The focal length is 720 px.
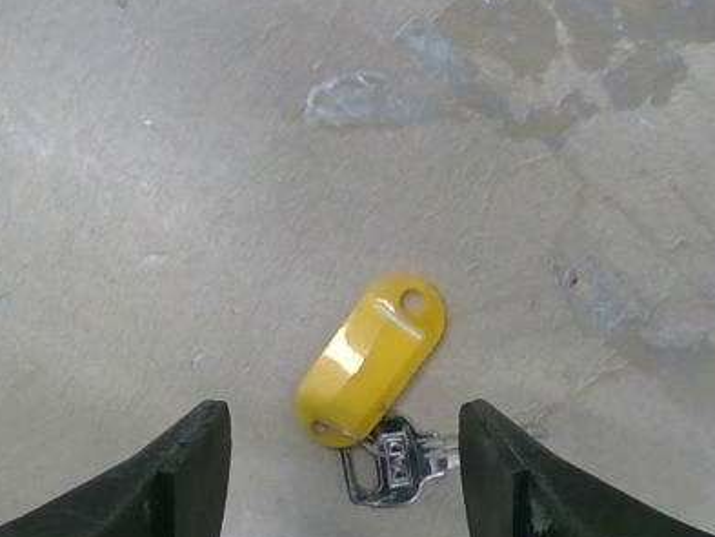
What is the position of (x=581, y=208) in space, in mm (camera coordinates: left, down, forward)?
(-56, -15, 181)

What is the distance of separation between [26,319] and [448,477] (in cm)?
11.9

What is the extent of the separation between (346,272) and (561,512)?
0.348 ft

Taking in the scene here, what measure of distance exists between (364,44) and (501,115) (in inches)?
1.49

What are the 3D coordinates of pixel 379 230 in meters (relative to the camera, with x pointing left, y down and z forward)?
(-0.005, -0.009, 0.183)

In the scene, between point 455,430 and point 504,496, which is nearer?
point 504,496

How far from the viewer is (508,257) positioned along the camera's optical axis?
182 mm

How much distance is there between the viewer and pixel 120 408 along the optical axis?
0.609 ft

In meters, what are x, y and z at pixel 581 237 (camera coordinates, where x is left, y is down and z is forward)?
(-0.056, -0.007, 0.181)

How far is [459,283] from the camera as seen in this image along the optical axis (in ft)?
0.599

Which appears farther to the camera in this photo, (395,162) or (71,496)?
(395,162)

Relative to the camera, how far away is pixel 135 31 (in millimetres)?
183

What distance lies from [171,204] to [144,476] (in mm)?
98

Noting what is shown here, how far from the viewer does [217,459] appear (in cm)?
12.7

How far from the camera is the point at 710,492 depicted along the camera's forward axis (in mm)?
182

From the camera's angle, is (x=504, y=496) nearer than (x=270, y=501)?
Yes

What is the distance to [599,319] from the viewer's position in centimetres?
18.2

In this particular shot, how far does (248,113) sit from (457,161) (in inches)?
2.11

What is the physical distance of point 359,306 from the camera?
0.598ft

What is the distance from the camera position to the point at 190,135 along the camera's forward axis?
0.183 meters

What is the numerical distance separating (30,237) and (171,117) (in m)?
0.048
